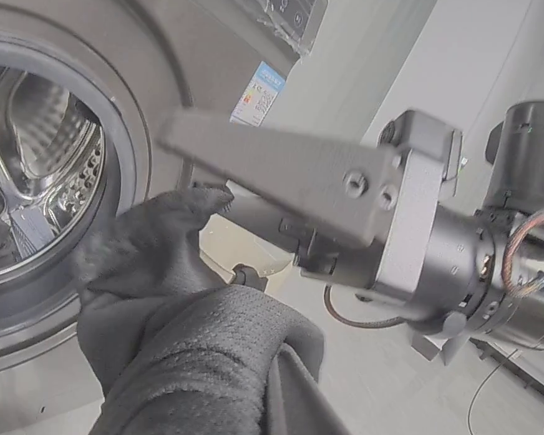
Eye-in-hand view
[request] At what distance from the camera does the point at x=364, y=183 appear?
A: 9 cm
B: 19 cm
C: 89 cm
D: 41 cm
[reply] A
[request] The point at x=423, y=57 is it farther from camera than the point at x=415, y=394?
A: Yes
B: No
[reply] A
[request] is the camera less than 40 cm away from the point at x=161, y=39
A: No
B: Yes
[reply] B
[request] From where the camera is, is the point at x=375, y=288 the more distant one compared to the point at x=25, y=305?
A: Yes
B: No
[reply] B
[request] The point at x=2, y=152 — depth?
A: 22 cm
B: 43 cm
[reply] B
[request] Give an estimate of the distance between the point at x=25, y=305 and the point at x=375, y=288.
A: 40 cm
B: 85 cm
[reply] A
